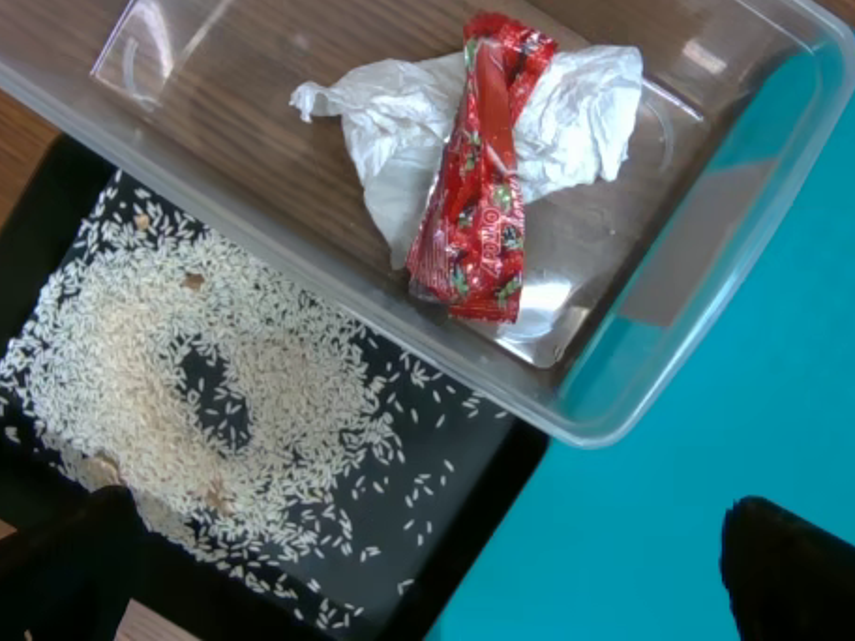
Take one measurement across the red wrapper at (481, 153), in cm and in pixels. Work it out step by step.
Physical span ≈ 13.2 cm
Opposite edges: (458, 315), (501, 16)
Span in the image = √((501 - 458)² + (315 - 16)²) = 302 px
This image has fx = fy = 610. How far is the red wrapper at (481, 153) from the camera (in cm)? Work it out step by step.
Distance = focal length × physical span / span in the image = 610 × 13.2 / 302 = 26.7 cm
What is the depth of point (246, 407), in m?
0.320
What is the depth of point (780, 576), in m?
0.080
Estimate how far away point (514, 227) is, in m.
0.264
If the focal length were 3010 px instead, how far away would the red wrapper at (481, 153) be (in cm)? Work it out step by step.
Distance = focal length × physical span / span in the image = 3010 × 13.2 / 302 = 131.6 cm
